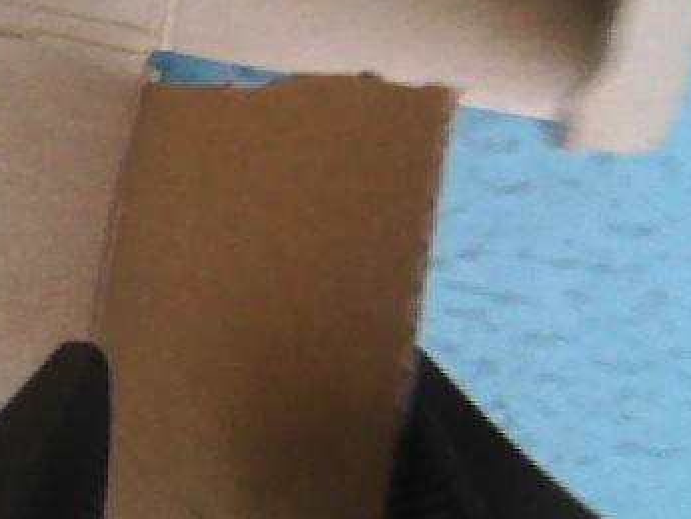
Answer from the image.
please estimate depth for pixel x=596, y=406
about 8.5 in
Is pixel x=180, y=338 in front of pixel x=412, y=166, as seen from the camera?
no
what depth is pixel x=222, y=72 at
about 6.5 in
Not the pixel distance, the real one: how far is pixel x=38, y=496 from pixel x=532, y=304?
about 5.2 in
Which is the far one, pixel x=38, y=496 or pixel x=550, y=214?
pixel x=550, y=214
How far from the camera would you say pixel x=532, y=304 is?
about 7.9 in
